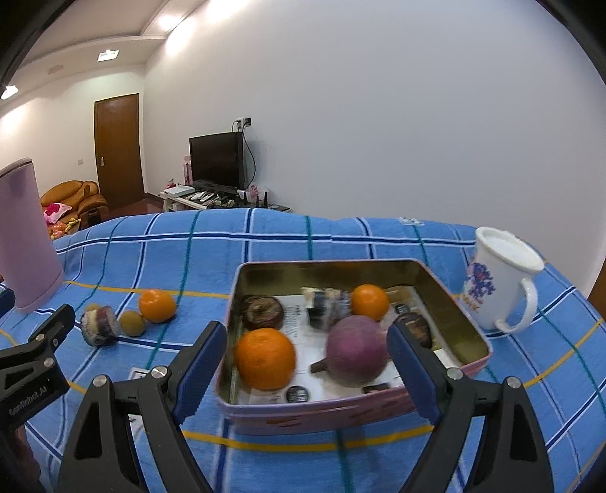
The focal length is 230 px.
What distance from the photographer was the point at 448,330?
0.625 feet

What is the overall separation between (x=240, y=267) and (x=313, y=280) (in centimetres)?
7.8

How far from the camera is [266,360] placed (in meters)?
0.145

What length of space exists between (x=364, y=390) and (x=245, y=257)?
198mm

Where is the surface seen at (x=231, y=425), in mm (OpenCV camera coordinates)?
(-52, 116, 129)

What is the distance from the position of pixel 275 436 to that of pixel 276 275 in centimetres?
15.6

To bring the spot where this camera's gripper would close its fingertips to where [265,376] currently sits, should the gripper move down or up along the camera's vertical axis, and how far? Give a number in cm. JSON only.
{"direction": "down", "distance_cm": 4.1}

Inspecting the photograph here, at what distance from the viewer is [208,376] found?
0.084m

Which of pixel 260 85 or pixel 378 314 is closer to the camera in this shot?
pixel 378 314

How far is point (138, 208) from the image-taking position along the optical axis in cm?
309.6

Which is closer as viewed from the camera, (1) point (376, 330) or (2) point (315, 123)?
(1) point (376, 330)

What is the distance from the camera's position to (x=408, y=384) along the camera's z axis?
8.0 cm

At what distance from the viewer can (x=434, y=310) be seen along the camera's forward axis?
21.9 centimetres

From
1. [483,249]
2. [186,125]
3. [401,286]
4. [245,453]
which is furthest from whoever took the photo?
[186,125]

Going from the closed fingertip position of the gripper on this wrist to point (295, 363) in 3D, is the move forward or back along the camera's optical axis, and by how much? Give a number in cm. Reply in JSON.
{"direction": "forward", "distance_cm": 2.8}

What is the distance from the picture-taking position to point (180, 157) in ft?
7.676

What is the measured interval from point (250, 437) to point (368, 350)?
0.332 feet

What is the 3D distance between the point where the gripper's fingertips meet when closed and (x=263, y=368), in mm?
48

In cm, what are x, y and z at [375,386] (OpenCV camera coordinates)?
(5.6, 9.9, 16.0)

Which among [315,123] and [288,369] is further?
[315,123]

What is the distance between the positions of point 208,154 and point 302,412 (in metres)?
2.054

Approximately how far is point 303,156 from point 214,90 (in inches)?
48.52

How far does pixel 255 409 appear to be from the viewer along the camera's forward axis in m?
0.104

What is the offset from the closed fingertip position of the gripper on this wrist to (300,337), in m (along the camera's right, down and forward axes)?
(-0.005, 0.034, 0.078)

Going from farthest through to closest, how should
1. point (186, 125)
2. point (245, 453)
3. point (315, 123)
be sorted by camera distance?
point (186, 125) > point (315, 123) > point (245, 453)

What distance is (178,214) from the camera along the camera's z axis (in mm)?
305

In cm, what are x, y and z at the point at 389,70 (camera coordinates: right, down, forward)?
(43.2, -97.2, 83.0)
